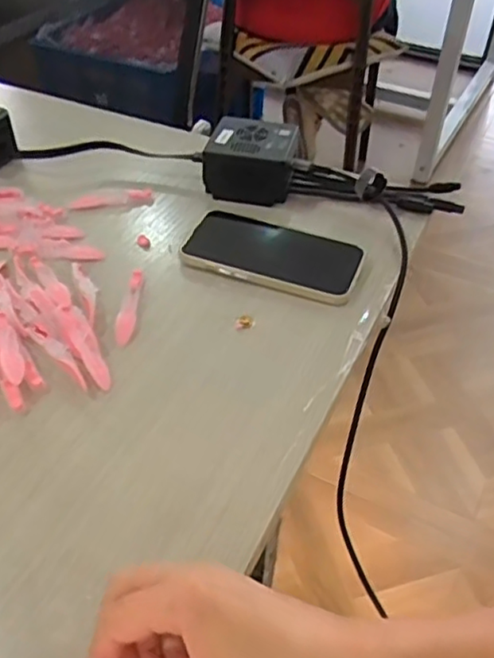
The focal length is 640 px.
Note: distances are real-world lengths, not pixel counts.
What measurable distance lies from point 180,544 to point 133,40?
5.639ft

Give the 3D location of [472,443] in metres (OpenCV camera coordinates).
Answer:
(0.457, 0.232, 1.303)

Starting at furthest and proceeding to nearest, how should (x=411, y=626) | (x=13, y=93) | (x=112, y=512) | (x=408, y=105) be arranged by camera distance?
(x=408, y=105) > (x=13, y=93) > (x=112, y=512) > (x=411, y=626)

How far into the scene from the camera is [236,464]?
15.36 inches

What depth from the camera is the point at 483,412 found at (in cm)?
134.9

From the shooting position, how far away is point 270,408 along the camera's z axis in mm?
425

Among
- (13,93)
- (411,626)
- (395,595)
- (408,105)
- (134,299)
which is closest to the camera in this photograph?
(411,626)

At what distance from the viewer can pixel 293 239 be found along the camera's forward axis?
0.546 metres

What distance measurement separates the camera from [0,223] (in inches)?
22.01

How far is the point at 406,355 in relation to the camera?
144.2 centimetres

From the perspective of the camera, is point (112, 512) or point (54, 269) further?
point (54, 269)

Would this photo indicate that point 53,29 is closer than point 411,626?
No

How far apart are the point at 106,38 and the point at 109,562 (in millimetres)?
1678

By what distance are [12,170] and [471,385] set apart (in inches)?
42.63

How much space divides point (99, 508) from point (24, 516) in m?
0.044

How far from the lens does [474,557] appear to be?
113.3 cm

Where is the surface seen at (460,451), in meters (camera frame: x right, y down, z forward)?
(0.429, 0.247, 1.285)

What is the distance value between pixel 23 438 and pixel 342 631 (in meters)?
0.236

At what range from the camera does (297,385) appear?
17.44 inches

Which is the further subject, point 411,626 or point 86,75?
point 86,75

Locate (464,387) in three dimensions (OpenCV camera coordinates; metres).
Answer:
(0.469, 0.127, 1.387)

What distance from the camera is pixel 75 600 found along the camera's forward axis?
0.337 metres

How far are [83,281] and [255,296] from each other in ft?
0.446
